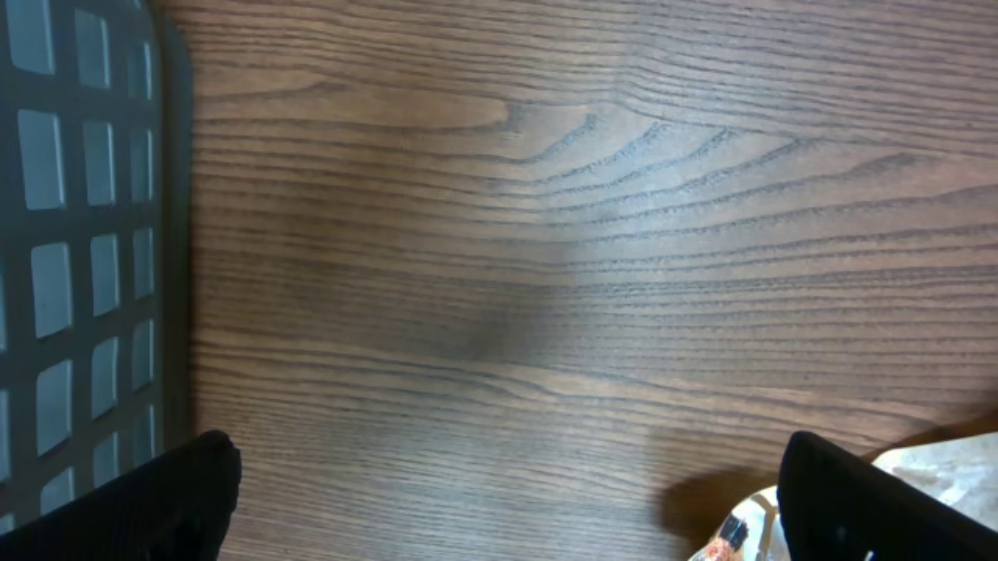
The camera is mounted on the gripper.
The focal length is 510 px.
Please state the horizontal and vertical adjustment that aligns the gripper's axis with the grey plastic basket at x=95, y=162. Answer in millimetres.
127 mm left, 37 mm up
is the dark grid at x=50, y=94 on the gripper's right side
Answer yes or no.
no
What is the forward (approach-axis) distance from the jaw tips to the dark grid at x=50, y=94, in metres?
0.075 m
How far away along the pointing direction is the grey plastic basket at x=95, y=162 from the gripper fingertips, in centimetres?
8.7 cm
